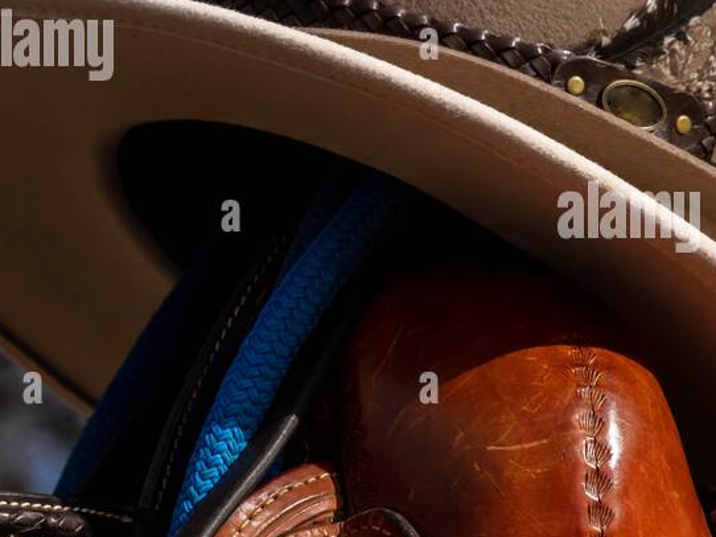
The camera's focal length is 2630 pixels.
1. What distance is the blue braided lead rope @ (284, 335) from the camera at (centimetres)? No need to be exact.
72 centimetres
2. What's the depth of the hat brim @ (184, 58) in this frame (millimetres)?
730 millimetres
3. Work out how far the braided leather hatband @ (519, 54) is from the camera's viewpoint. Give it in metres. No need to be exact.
0.74 metres
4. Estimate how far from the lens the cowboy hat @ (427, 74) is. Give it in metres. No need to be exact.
0.73 metres
